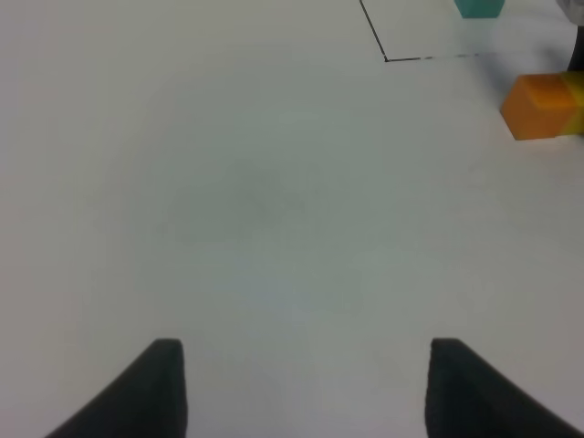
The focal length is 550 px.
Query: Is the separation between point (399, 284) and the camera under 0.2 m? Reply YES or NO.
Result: NO
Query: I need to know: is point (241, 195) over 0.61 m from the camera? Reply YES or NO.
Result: NO
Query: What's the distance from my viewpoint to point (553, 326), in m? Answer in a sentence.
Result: The distance from the camera to point (553, 326) is 0.383 m.
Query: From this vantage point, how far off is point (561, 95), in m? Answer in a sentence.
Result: Along the camera's viewing axis, point (561, 95) is 0.459 m out.
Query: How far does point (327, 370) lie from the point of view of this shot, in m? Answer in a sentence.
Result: The range from the camera to point (327, 370) is 0.357 m.
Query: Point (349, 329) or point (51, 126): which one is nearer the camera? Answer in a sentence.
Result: Of point (349, 329) and point (51, 126), the shallower in depth is point (349, 329).
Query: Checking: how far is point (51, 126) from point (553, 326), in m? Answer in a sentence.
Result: Point (51, 126) and point (553, 326) sit about 0.412 m from each other.
